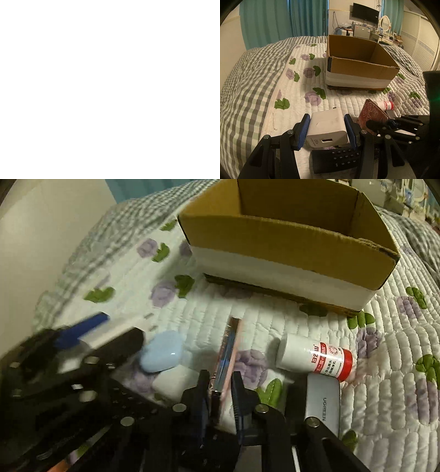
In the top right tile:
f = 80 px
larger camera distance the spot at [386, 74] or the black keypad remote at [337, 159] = spot at [386, 74]
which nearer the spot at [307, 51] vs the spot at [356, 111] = spot at [356, 111]
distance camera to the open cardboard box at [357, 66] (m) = 0.174
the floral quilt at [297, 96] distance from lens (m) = 0.204
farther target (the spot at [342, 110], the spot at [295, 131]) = spot at [342, 110]
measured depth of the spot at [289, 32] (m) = 1.443
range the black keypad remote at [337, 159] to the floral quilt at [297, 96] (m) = 0.166
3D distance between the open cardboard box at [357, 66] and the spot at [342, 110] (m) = 0.111
